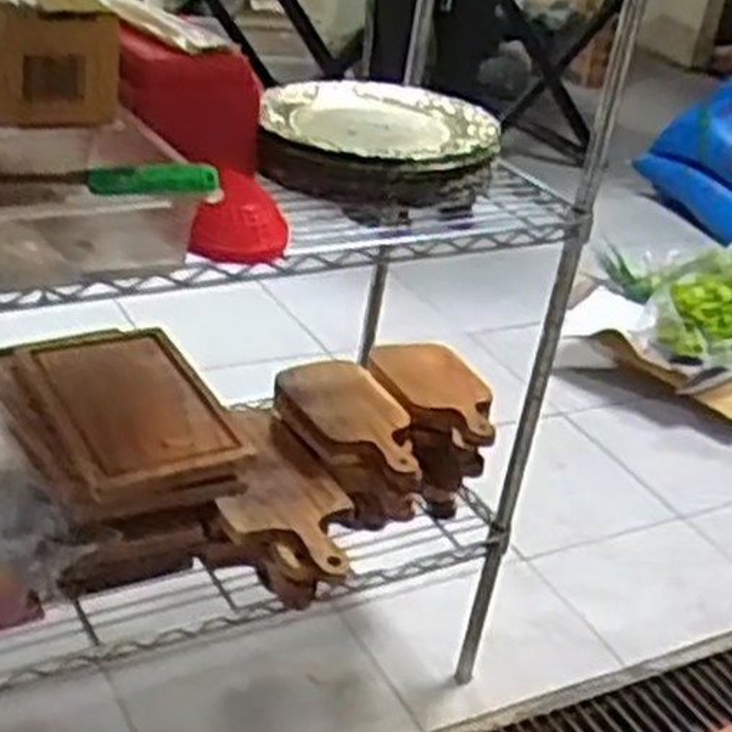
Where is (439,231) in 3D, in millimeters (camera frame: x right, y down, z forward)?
(93, -168, 1417)

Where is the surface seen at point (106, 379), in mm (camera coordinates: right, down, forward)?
(-337, 17, 1494)

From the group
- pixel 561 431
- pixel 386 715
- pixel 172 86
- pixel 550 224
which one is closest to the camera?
pixel 172 86

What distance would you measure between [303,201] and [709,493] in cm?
161.2

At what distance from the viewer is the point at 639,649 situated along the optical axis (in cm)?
214.4

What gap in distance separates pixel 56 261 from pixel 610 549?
62.55 inches

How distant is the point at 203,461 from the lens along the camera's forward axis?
53.89 inches

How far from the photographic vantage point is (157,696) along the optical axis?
1.817 metres

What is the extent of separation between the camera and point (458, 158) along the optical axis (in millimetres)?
1458

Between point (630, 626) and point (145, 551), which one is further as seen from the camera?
point (630, 626)

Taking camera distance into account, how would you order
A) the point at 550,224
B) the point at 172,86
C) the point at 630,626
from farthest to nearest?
the point at 630,626 > the point at 550,224 > the point at 172,86

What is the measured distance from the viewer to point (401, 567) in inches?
67.71

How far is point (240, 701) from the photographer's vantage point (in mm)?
1843

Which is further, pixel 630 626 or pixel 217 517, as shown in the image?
pixel 630 626

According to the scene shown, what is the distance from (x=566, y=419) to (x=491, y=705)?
105.7 centimetres

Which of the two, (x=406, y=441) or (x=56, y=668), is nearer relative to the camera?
(x=56, y=668)

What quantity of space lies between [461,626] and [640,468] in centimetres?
87.2

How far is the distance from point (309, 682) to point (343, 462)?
46.8 centimetres

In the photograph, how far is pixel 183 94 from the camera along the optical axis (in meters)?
1.381

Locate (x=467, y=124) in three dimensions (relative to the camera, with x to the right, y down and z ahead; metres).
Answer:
(0.140, -0.335, 1.559)

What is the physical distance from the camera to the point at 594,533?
2427 mm

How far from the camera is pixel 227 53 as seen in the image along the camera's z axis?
1.416 metres

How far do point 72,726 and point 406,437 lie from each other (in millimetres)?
652
